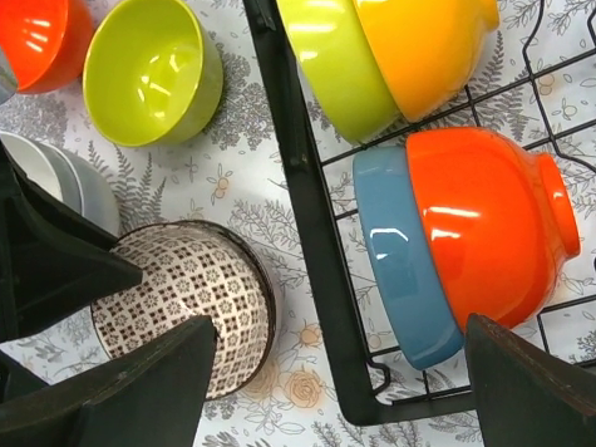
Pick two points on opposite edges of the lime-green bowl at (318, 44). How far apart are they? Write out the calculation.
Physical size ≈ 3.3 cm
Edge pixels: (296, 58), (363, 31)
Size in pixels = √((363 - 296)² + (58 - 31)²) = 72 px
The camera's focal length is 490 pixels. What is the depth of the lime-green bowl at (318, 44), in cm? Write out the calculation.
Depth = focal length · physical size / size in pixels = 490 · 3.3 / 72 = 22.5 cm
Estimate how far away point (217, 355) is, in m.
0.29
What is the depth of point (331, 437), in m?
0.34
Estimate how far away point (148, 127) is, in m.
0.39
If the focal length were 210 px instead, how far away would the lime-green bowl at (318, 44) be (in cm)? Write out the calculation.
Depth = focal length · physical size / size in pixels = 210 · 3.3 / 72 = 9.6 cm
